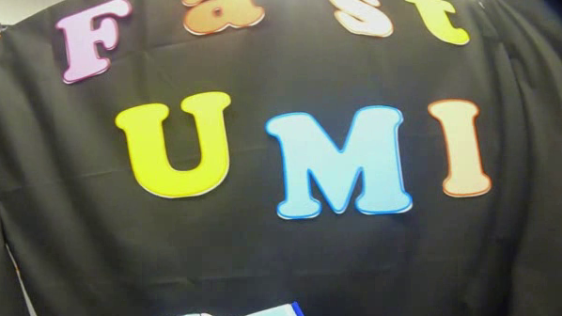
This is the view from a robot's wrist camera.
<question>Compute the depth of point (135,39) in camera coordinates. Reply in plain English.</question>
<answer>Relative to the camera, point (135,39) sits at a depth of 794mm.</answer>
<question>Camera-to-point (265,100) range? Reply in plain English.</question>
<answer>The photo places point (265,100) at a depth of 793mm.</answer>
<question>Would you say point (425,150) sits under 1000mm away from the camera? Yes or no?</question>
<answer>yes</answer>
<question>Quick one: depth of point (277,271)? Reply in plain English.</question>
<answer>Point (277,271) lies at roughly 767mm from the camera.</answer>
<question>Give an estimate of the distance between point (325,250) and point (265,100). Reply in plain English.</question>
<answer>Measured in 3D, the distance from point (325,250) to point (265,100) is 466mm.</answer>
